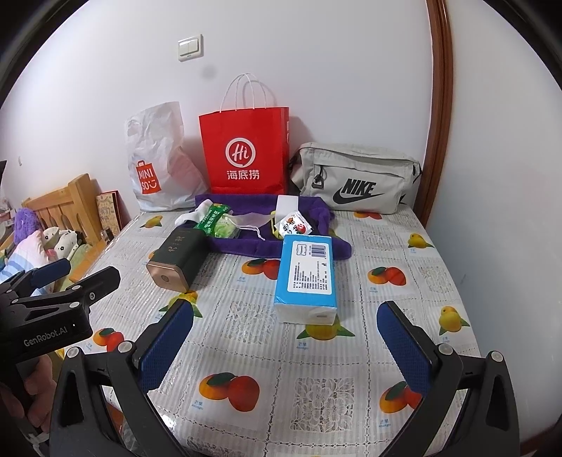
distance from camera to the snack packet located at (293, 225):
46 centimetres.
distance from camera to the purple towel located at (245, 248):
43 centimetres.
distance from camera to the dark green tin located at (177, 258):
35 centimetres.
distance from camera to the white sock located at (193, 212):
49 centimetres.
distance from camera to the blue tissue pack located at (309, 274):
33 centimetres.
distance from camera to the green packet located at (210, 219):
48 centimetres.
